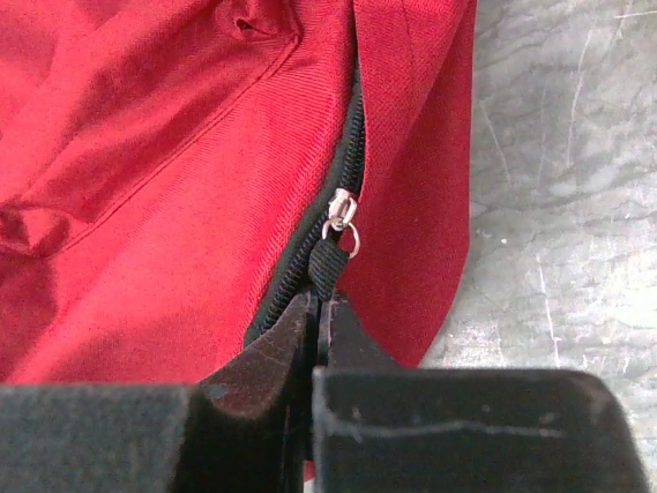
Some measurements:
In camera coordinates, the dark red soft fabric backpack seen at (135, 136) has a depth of 24.5 centimetres.
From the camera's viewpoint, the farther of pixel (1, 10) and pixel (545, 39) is pixel (1, 10).
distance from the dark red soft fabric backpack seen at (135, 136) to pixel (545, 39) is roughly 18.8 centimetres
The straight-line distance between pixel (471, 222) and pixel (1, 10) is 27.9 centimetres.
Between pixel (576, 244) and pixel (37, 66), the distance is 28.9 centimetres.
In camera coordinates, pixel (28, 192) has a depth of 27.6 centimetres.
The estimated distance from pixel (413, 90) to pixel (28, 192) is 22.7 centimetres.
